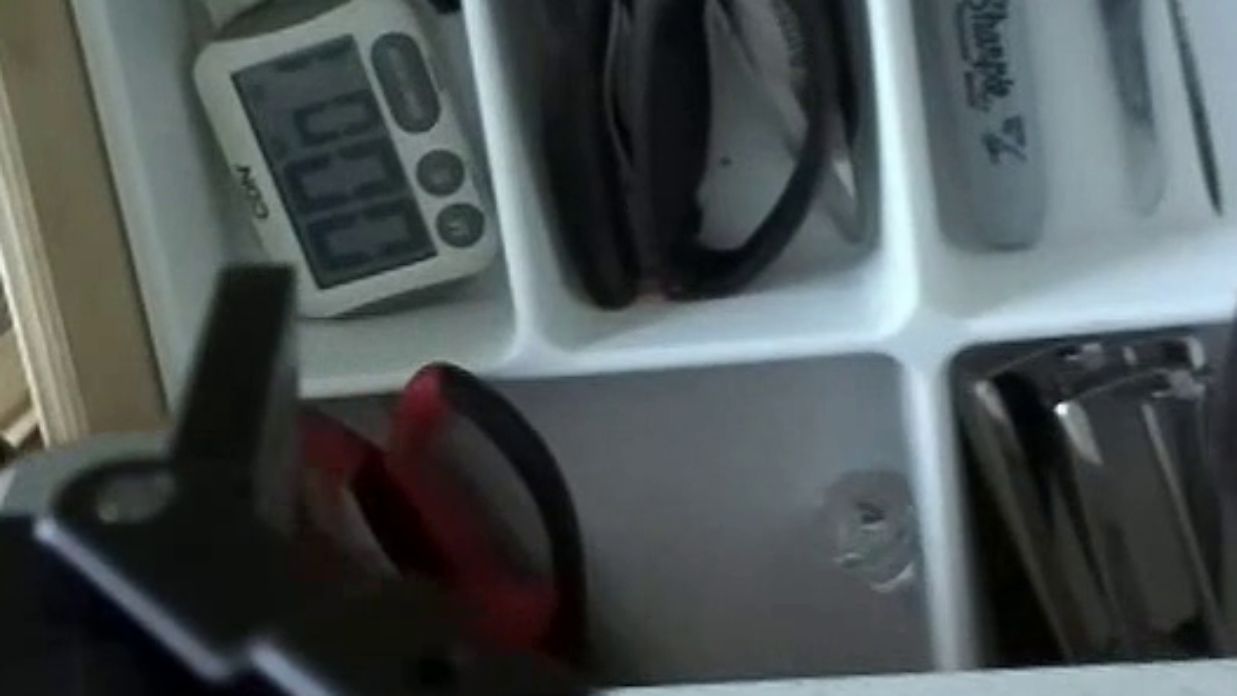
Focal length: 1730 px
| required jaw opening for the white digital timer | 6.3 centimetres |
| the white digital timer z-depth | 45.4 centimetres |
